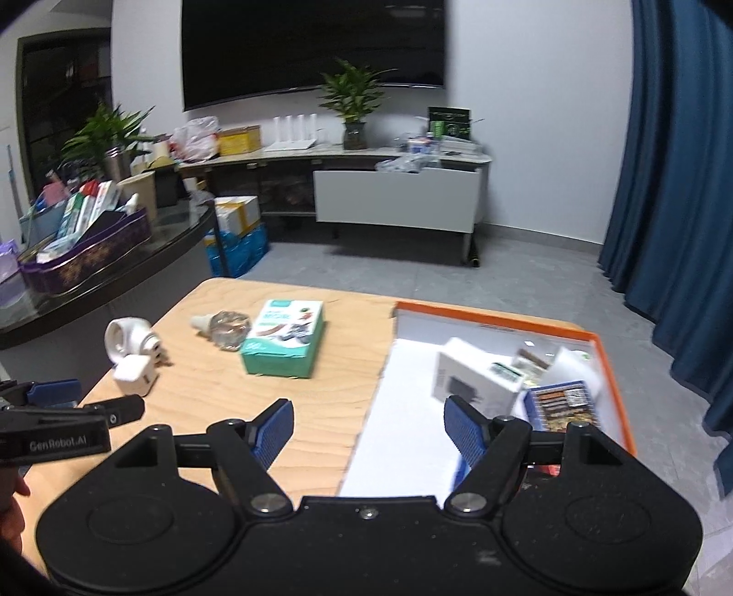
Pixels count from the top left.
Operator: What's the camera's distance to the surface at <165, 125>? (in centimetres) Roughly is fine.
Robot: 157
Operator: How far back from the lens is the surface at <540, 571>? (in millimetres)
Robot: 37
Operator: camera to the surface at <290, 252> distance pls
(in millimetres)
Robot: 1468
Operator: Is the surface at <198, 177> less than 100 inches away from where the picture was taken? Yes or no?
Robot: yes
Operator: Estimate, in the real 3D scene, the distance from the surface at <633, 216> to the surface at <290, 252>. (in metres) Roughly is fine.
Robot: 1.51
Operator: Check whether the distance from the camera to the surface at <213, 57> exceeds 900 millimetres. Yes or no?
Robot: yes
